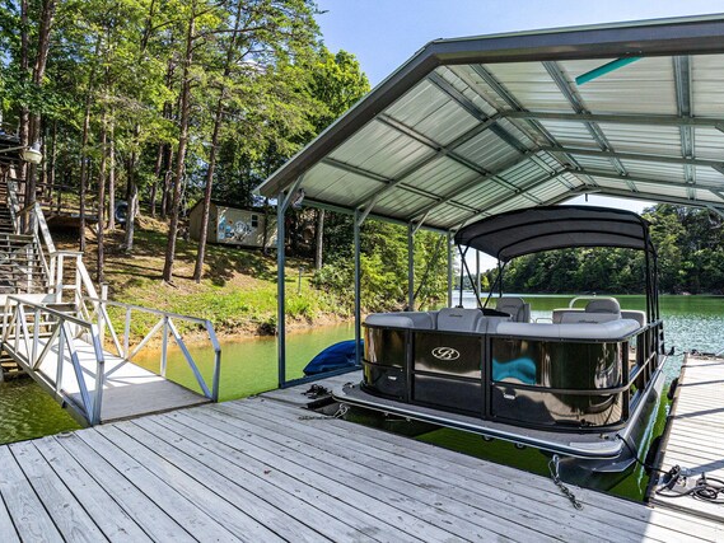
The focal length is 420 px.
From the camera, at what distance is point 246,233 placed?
22.6 metres

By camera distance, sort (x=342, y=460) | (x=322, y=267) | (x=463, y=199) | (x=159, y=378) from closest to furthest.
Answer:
(x=342, y=460), (x=159, y=378), (x=463, y=199), (x=322, y=267)

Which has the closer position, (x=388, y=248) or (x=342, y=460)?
(x=342, y=460)

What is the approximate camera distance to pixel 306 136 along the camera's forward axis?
20694 mm

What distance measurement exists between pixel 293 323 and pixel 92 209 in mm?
11910

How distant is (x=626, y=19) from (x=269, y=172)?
24.1m

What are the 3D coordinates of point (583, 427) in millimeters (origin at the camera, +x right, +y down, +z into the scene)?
(1657, 1171, 3113)

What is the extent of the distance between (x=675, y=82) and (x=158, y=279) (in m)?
14.4

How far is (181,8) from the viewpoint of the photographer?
13514mm

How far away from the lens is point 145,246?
57.7 feet

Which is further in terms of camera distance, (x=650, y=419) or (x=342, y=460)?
(x=650, y=419)

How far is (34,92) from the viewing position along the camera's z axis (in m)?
10.2

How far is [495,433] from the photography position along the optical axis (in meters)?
3.27

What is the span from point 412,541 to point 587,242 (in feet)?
18.7

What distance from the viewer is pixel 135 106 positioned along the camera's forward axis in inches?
476

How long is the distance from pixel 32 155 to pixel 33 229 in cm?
395

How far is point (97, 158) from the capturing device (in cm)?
1251

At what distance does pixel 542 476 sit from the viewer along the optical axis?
120 inches

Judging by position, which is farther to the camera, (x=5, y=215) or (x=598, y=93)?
(x=5, y=215)

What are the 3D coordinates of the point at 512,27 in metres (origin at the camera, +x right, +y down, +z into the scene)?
(1.20, -1.95, 3.34)

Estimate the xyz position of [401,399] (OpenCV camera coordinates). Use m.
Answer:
(0.38, 1.24, 4.06)

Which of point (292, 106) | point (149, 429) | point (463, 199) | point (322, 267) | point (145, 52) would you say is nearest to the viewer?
point (149, 429)

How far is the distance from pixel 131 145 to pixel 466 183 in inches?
413
